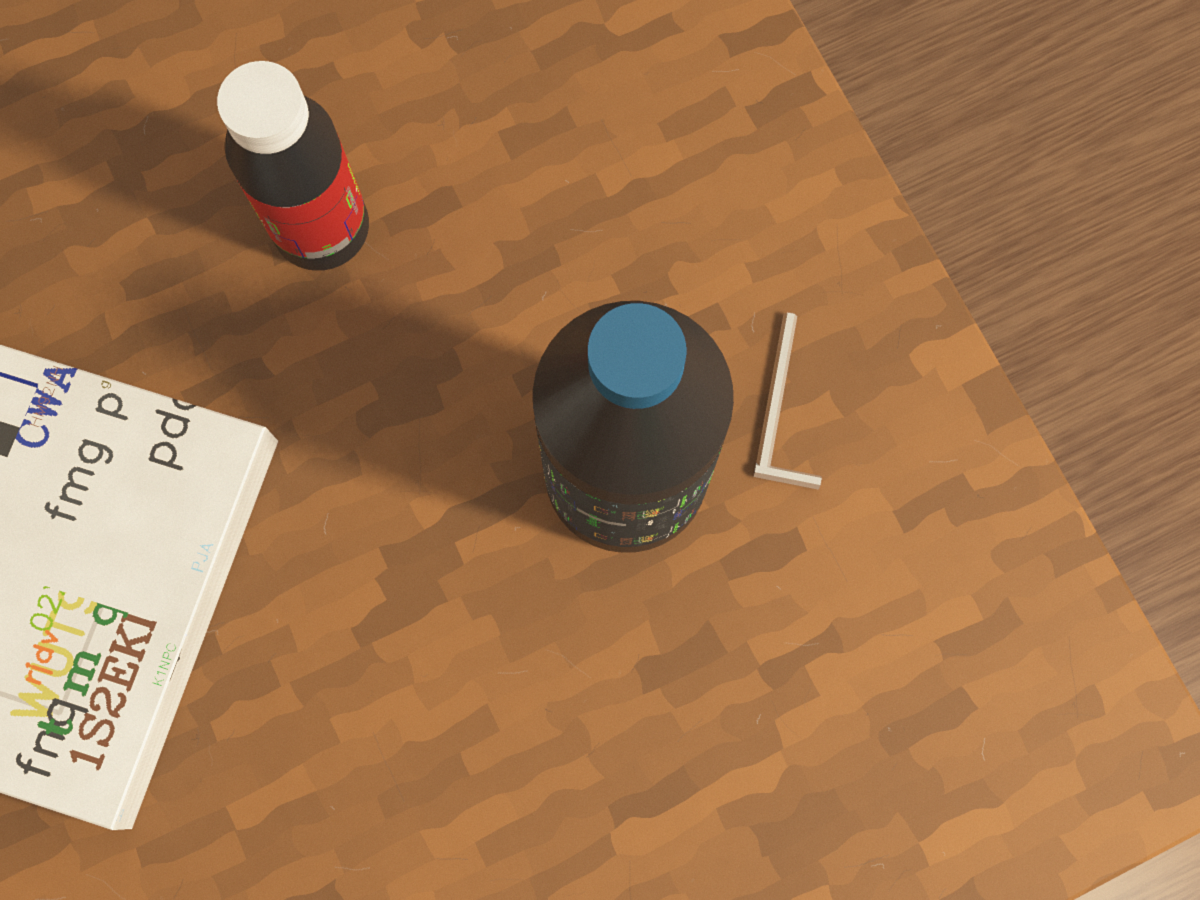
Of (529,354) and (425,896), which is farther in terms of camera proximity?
(529,354)

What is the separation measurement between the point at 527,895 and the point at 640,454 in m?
0.203

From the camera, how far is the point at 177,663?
567mm

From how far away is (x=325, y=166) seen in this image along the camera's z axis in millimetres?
550

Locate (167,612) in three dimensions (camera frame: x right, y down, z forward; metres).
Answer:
(-0.169, 0.064, 0.568)

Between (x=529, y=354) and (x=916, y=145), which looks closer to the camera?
(x=529, y=354)

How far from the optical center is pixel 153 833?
0.573m

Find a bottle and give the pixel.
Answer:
(630, 422)

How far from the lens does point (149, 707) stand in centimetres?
56.0

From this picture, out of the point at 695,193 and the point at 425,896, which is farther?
the point at 695,193

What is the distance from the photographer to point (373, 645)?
591 mm

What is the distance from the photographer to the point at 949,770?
1.902 feet

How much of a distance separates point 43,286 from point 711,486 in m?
0.300

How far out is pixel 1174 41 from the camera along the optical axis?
1.697m

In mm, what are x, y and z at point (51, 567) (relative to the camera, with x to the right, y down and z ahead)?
(-216, 46, 572)

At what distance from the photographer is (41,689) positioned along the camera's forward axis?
0.561 m

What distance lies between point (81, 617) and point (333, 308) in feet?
0.538

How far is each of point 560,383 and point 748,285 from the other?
6.93 inches
